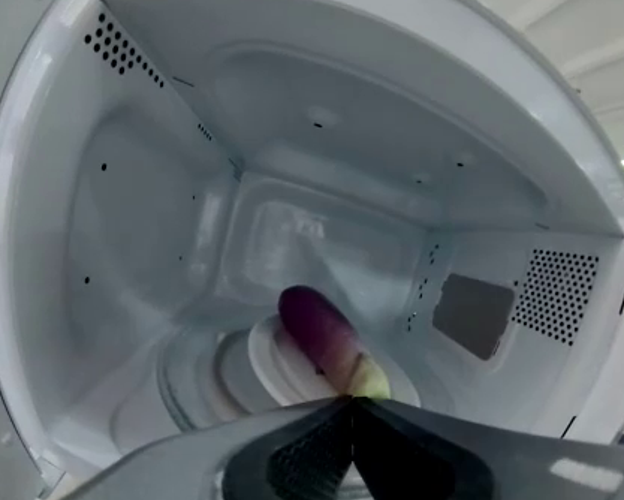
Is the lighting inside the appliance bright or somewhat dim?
Somewhat dim
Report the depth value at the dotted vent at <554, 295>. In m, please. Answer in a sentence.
It's about 0.104 metres away.
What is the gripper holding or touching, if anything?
A purple and pale green vegetable-like object
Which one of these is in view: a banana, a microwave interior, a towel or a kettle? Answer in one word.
Microwave
